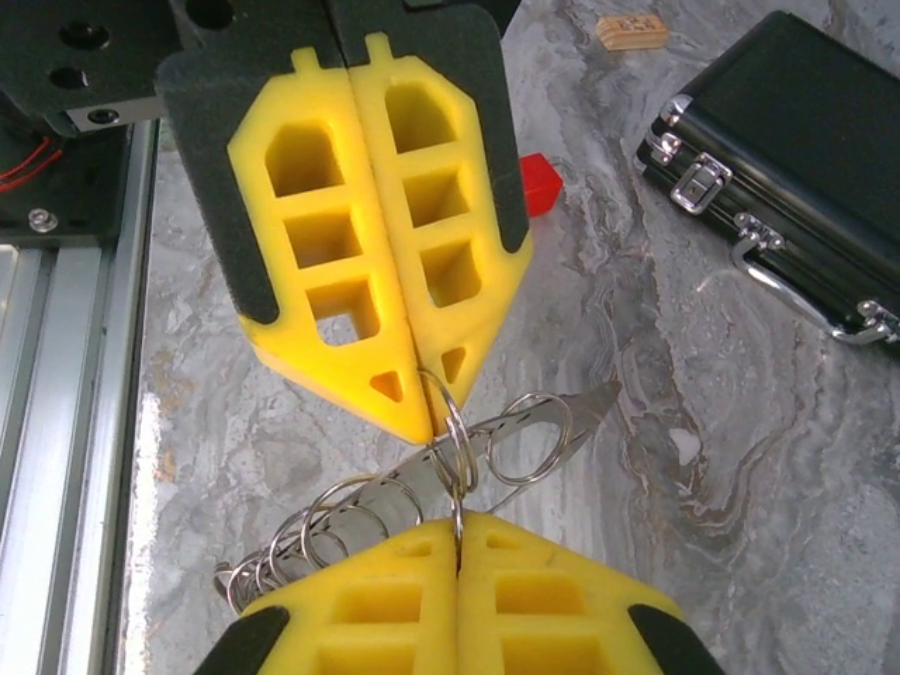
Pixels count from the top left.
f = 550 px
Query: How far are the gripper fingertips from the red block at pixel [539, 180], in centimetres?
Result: 29.9 cm away.
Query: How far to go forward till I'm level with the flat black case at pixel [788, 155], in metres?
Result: 0.299 m forward.
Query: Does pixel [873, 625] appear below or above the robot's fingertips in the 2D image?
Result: Pixel [873, 625] appears below the robot's fingertips in the 2D image.
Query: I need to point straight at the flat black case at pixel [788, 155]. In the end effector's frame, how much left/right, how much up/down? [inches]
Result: It's 8.6 in to the right and 1.1 in up.
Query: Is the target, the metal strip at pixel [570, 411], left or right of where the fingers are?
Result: Pretty sure it's right.
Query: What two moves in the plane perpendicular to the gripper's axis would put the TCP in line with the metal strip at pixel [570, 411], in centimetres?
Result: In the end effector's frame, pointing the fingers straight at the metal strip at pixel [570, 411] calls for a shift of 6.6 cm to the right and 9.6 cm down.
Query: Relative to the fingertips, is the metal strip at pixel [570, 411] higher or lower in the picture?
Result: The metal strip at pixel [570, 411] is higher in the picture.
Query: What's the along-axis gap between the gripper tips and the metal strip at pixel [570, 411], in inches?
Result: Still 7.5 in.
